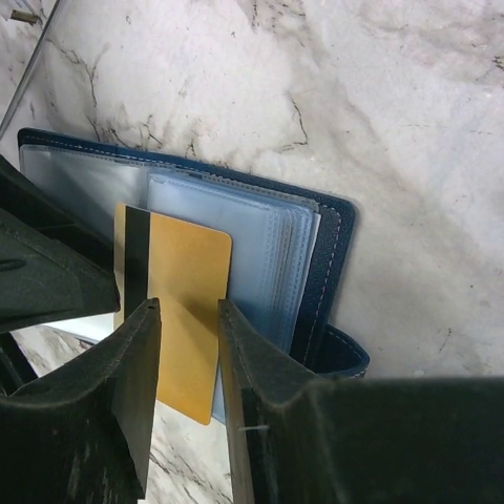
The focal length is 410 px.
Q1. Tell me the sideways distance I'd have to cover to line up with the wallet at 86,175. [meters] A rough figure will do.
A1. 0.05 meters to the left to line up with the wallet at 86,175.

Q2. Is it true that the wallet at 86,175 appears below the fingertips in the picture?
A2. No.

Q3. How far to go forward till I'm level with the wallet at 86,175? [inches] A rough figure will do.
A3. Close to 3 inches.

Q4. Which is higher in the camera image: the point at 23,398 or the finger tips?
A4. The finger tips are higher in the camera image.

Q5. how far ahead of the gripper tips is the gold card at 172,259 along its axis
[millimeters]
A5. 20 millimeters from the fingertips.

